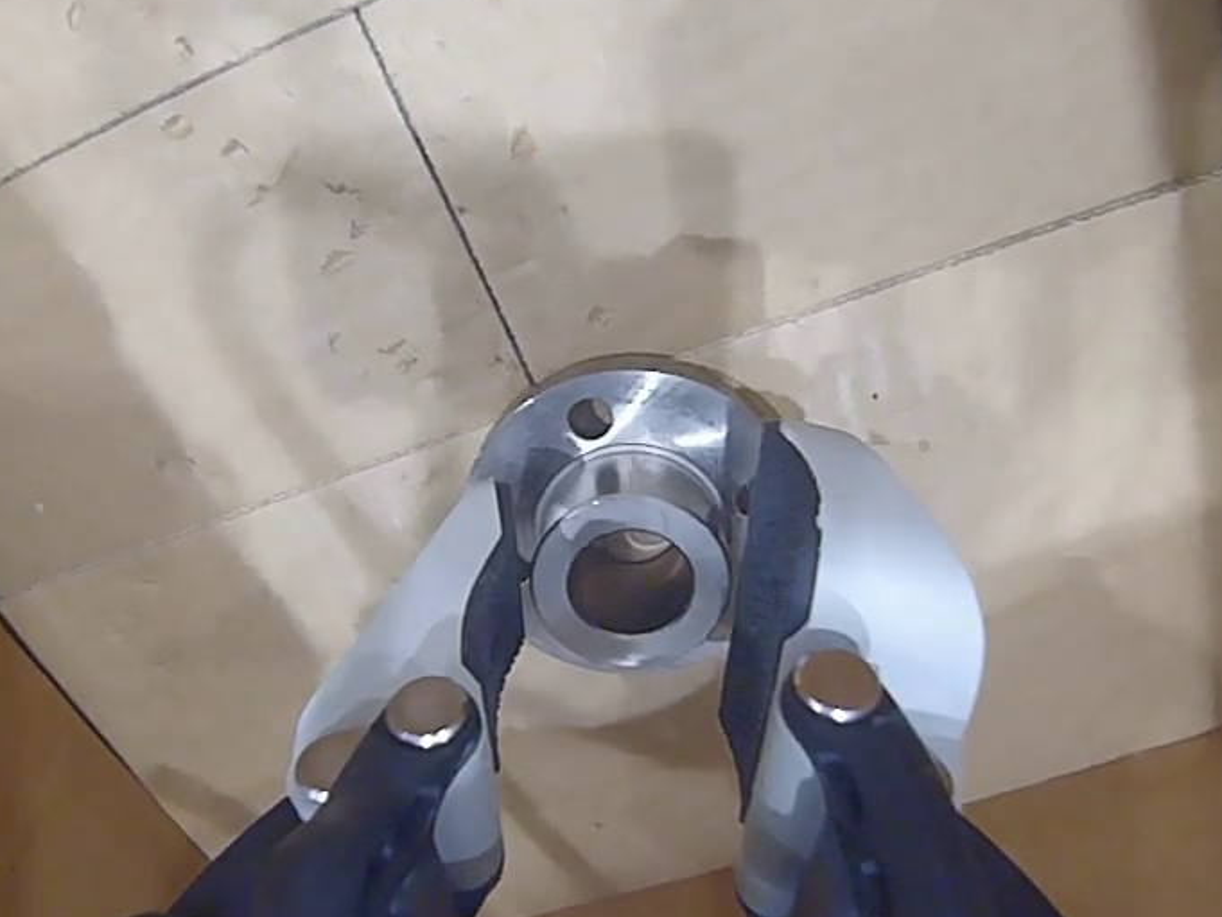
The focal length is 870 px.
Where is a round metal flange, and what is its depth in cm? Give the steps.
Pixel: (623, 463)
Endpoints: (577, 663), (638, 362)
Apparent size = √((638 − 577)² + (663 − 362)²) = 307 px
Actual size ≈ 4.6 cm
Depth = focal length × actual size ÷ apparent size = 870 × 4.6 ÷ 307 = 13.0 cm
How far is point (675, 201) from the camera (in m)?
0.124
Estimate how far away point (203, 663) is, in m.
0.162
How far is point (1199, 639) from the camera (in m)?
0.161
